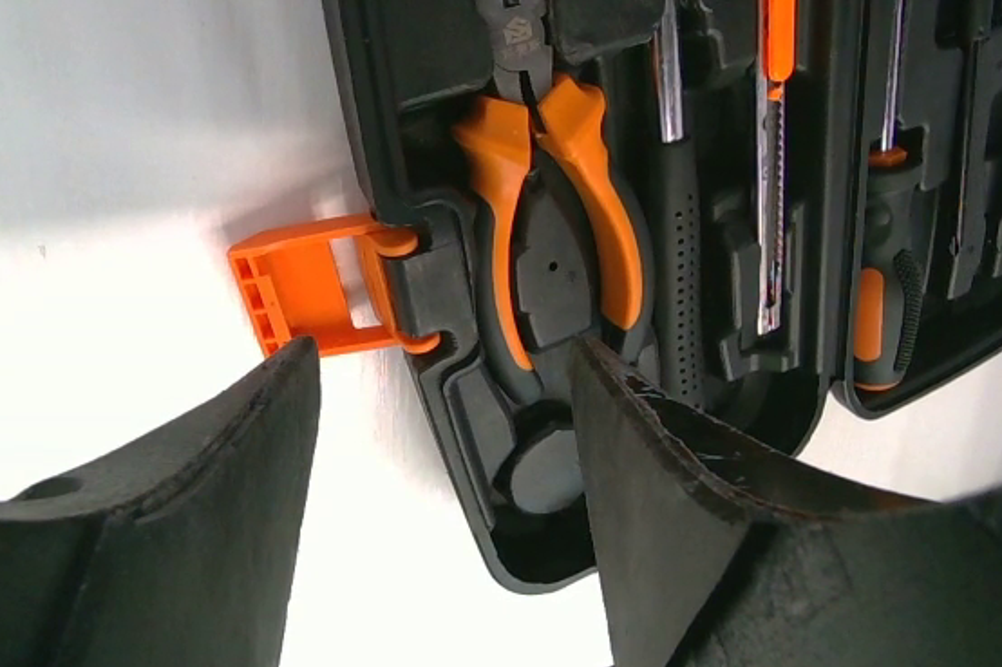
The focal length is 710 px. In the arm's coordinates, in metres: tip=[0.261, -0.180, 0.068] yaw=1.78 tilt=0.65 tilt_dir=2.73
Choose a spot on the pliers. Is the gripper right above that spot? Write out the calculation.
Pliers: at (543, 109)
Where the gripper would land: (395, 304)
Gap right in the picture ≈ 0.043 m
Gap up in the picture ≈ 0.044 m
Picture right, in the arm's axes = (cos(yaw), sin(yaw)) = (cos(1.78), sin(1.78)) = (-0.208, 0.978)
Picture up, in the arm's axes = (-sin(yaw), cos(yaw)) = (-0.978, -0.208)
Move = gap right × picture right + gap up × picture up = 0.043 × (-0.208, 0.978) + 0.044 × (-0.978, -0.208) = (-0.052, 0.033) m
New position = tip + move = (0.261, -0.180) + (-0.052, 0.033) = (0.209, -0.147) m
Length of the move = √((-0.052)² + 0.033²) = 0.062 m
Lined up (within 0.02 m)? 0.062 ≥ 0.02, so no
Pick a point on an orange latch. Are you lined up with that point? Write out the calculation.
Orange latch: at (286, 272)
Where the gripper would land: (395, 304)
Gap right in the picture ≈ -0.022 m
Gap up in the picture ≈ 0.005 m
Picture right, in the arm's axes = (cos(yaw), sin(yaw)) = (cos(1.78), sin(1.78)) = (-0.208, 0.978)
Picture up, in the arm's axes = (-sin(yaw), cos(yaw)) = (-0.978, -0.208)
Move = gap right × picture right + gap up × picture up = -0.022 × (-0.208, 0.978) + 0.005 × (-0.978, -0.208) = (0.000, -0.023) m
New position = tip + move = (0.261, -0.180) + (0.000, -0.023) = (0.261, -0.203) m
Length of the move = √(0.000² + (-0.023)²) = 0.023 m
Lined up (within 0.02 m)? 0.023 ≥ 0.02, so no
